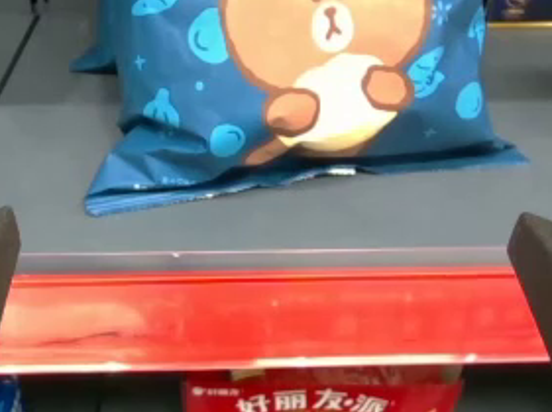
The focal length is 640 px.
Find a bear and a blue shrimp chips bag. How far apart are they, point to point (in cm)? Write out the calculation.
Bear: at (325, 4), depth ≈ 25.0 cm
Blue shrimp chips bag: at (293, 28), depth ≈ 24.9 cm
Offset across the image ≈ 1.5 cm
Depth offset = 25.0 - 24.9 = 0.1 cm
Straight-line distance = √(offset across the image² + depth offset²) = √(1.5² + 0.1²) = 1.5 cm
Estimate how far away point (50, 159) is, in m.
0.310
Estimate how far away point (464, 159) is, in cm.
30.2
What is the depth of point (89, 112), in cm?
34.8
